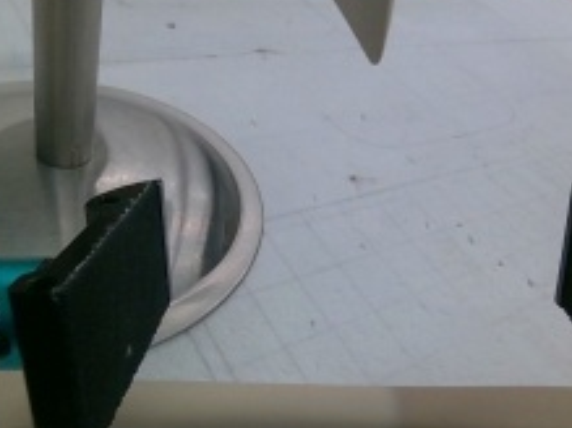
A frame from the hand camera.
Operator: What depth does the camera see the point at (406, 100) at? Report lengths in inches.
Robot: That's 13.2 inches.
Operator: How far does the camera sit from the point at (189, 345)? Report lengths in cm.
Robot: That's 17.9 centimetres.
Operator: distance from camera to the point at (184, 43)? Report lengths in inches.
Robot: That's 12.7 inches.
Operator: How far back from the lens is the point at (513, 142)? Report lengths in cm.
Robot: I'd estimate 33.0 centimetres.
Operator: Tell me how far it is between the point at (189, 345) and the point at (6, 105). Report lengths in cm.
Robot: It's about 13.8 centimetres.
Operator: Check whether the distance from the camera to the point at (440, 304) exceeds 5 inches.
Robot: yes
